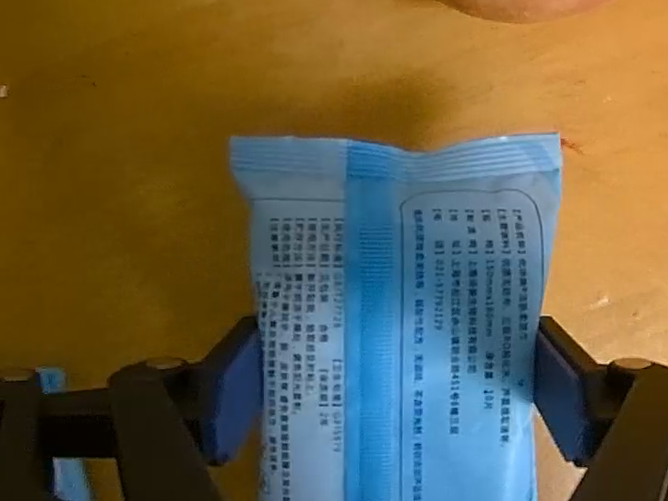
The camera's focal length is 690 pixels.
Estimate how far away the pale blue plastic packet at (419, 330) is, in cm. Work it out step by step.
Real size ≈ 5.4 cm
Opposite edges: (260, 330), (535, 330)
Apparent size = 535 - 260 = 275 px
Depth = focal length × real size / apparent size = 690 × 5.4 / 275 = 13.5 cm
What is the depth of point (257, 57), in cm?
20.2
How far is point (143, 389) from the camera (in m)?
0.086
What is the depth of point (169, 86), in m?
0.201
